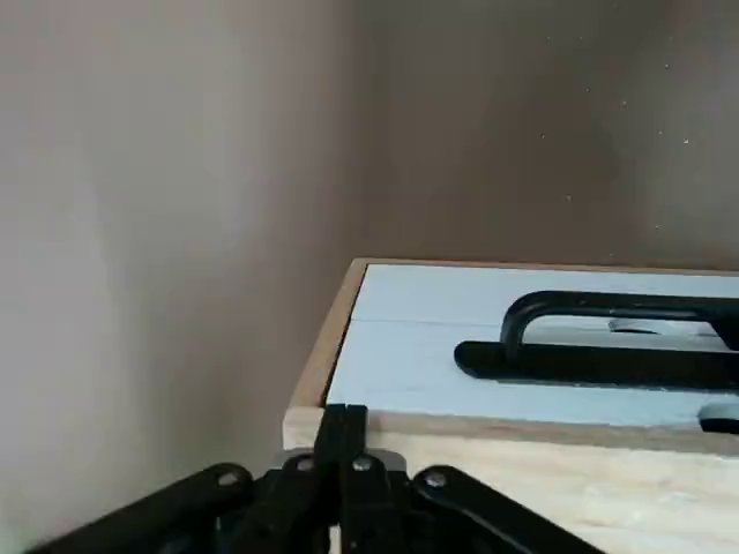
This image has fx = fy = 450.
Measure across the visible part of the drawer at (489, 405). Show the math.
True size ≈ 16.0 cm
Edge pixels: (292, 398), (696, 413)
Apparent size = √((696 − 292)² + (413 − 398)²) = 404 px
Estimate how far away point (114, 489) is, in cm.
46.8
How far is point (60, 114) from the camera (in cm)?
33.7
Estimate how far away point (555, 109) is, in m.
0.303
